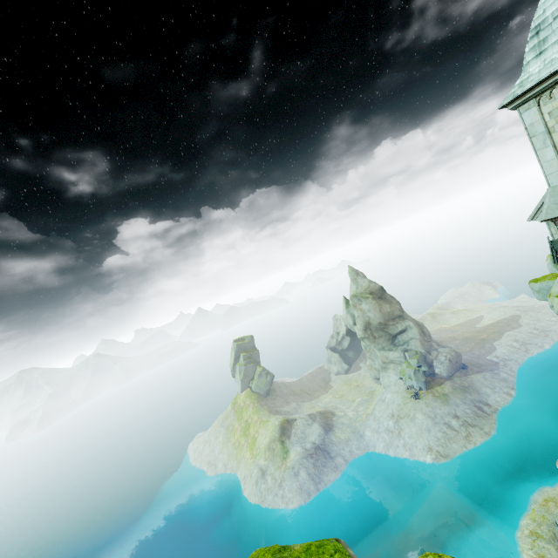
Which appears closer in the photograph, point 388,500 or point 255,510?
point 388,500

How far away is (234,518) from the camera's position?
56500mm

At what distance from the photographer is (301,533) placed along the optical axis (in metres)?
45.9

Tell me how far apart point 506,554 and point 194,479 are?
65222 millimetres

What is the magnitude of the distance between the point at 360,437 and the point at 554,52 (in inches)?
2449

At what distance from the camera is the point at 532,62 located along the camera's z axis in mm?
13586

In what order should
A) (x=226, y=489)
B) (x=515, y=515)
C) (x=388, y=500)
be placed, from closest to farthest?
(x=515, y=515), (x=388, y=500), (x=226, y=489)

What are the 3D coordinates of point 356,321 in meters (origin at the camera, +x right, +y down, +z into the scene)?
(19.07, 10.45, 68.94)

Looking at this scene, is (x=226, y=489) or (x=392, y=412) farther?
(x=226, y=489)

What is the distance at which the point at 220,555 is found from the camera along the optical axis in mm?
51625

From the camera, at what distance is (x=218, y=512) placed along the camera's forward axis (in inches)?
2415

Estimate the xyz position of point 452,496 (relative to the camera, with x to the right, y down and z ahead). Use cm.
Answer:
(2669, 3338, 4281)

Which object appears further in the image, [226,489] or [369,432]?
[226,489]

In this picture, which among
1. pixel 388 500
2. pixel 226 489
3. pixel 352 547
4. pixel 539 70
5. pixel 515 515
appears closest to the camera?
pixel 539 70

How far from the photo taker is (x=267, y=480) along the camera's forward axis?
54.8 metres

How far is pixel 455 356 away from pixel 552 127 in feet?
192

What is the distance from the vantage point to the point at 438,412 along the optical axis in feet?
169

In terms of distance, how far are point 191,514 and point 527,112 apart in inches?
3385

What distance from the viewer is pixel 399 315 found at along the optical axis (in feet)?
224

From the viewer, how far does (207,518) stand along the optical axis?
201 feet

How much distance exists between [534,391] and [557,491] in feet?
80.9

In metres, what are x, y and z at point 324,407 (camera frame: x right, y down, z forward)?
(11.79, 33.13, 71.88)

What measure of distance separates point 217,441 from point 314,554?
8616cm
